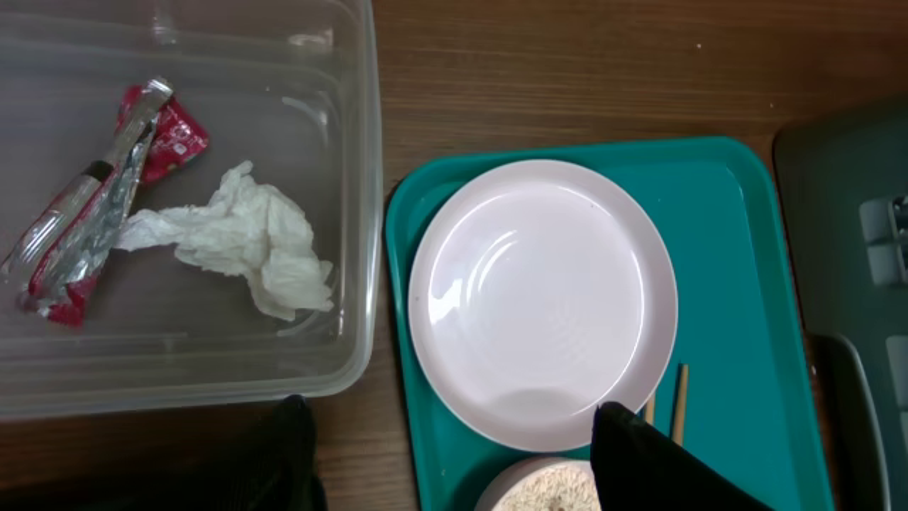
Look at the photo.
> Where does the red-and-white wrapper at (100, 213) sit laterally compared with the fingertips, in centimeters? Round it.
left: 17cm
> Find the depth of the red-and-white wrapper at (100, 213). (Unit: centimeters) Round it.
around 22cm
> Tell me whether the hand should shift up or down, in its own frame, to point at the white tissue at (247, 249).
down
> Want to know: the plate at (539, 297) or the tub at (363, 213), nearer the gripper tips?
the tub
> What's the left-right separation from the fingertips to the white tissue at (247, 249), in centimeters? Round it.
left: 11cm
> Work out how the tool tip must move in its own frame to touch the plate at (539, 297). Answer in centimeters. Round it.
right: 6cm, down: 9cm and forward: 20cm
